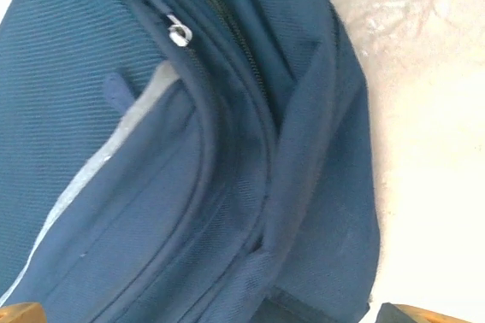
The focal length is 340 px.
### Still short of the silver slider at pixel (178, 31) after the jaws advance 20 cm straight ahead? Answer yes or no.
no

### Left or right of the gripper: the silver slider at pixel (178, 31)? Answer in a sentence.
To center on the silver slider at pixel (178, 31), the arm must translate left.

